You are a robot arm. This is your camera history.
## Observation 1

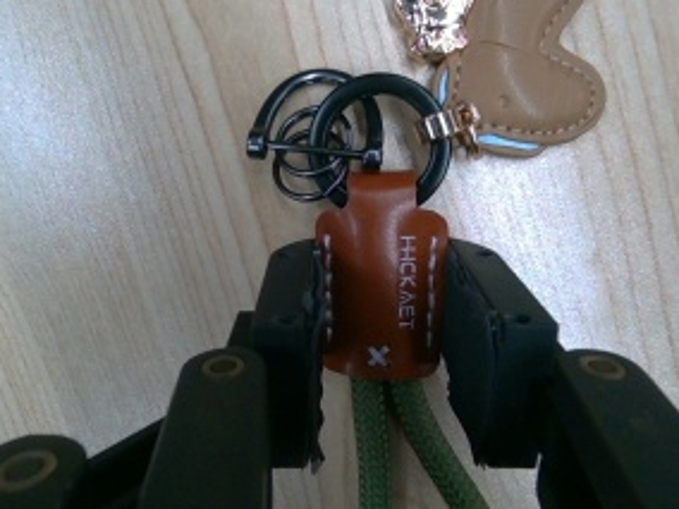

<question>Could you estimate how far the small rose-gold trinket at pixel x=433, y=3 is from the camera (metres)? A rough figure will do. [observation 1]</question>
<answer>The depth is 0.10 metres.</answer>
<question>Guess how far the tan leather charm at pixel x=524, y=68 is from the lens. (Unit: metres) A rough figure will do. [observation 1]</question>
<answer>It's roughly 0.10 metres from the lens.</answer>
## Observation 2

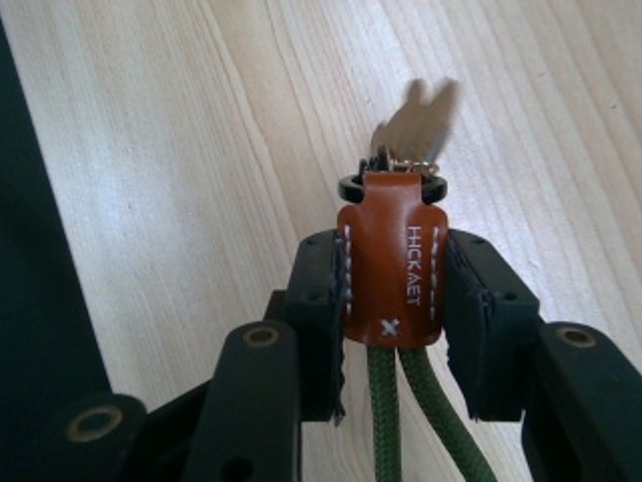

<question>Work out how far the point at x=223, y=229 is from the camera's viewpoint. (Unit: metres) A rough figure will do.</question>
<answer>Its depth is about 0.18 metres.</answer>
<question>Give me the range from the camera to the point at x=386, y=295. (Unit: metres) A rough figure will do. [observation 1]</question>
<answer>0.09 metres or so.</answer>
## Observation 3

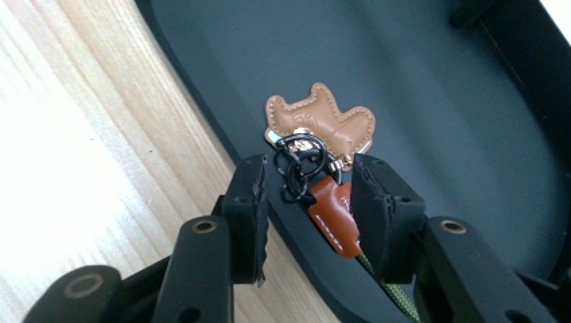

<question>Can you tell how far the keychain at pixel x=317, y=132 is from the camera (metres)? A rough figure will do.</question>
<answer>Its depth is about 0.15 metres.</answer>
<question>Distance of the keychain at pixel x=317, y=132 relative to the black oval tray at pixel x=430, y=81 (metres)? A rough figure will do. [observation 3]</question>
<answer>My estimate is 0.07 metres.</answer>
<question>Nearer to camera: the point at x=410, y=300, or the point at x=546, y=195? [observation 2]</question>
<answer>The point at x=410, y=300 is closer.</answer>
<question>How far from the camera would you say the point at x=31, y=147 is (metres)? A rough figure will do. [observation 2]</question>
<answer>Maybe 0.19 metres.</answer>
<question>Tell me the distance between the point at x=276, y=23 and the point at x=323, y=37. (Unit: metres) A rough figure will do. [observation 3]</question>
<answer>About 0.03 metres apart.</answer>
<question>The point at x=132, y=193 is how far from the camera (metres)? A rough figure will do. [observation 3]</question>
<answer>About 0.15 metres.</answer>
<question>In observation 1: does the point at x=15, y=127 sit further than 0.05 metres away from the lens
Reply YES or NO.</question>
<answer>YES.</answer>
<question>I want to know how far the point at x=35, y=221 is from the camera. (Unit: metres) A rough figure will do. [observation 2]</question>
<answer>It's about 0.19 metres away.</answer>
